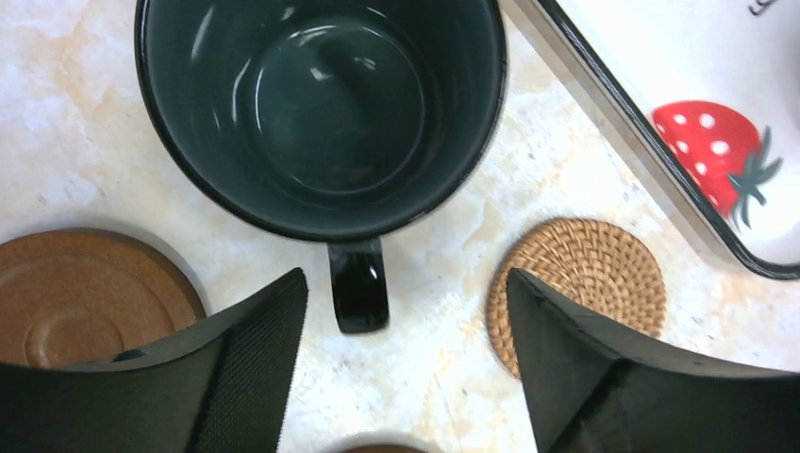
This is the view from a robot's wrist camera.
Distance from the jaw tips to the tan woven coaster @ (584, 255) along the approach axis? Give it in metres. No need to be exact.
About 0.04 metres.
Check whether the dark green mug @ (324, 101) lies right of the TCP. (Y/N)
N.
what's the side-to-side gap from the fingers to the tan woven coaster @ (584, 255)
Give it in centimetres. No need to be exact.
Right 9 centimetres.
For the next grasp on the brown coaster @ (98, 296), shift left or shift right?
Left.
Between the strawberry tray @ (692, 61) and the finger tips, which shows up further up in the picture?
The strawberry tray @ (692, 61).
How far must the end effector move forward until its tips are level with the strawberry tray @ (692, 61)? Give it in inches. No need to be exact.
About 5 inches.
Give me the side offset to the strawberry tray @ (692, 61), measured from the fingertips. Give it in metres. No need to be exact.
Right 0.15 metres.
